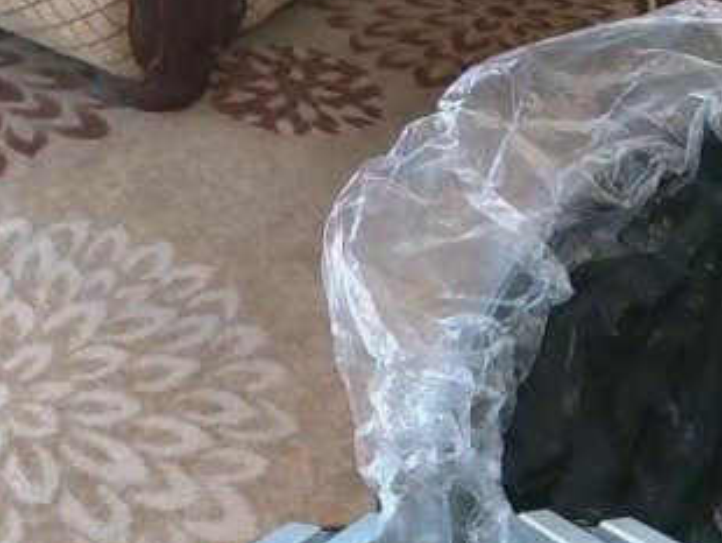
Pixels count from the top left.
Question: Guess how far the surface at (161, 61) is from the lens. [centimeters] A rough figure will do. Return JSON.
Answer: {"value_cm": 100}

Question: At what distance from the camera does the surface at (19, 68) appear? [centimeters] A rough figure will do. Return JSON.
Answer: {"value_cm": 109}

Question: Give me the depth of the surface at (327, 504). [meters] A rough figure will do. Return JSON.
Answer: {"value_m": 0.68}

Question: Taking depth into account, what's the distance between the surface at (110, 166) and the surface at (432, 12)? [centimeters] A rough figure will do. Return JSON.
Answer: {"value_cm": 62}

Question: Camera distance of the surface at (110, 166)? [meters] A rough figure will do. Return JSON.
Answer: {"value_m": 0.97}

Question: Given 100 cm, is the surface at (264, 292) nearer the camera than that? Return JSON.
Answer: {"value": true}

